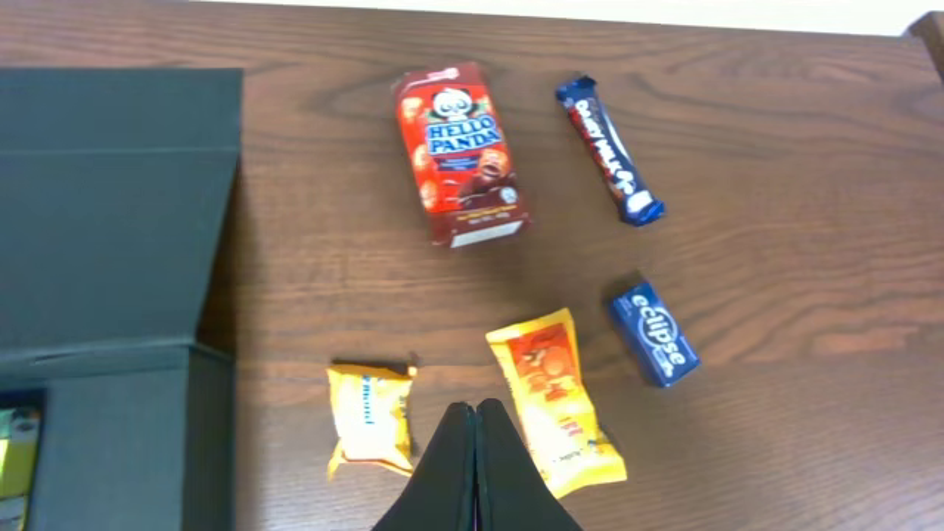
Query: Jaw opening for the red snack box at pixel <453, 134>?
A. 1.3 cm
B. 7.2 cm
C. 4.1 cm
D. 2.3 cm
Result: B.
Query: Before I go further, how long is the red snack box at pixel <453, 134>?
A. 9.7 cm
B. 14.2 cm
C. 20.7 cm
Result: B.
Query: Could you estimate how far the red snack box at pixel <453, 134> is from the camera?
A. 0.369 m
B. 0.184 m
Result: A.
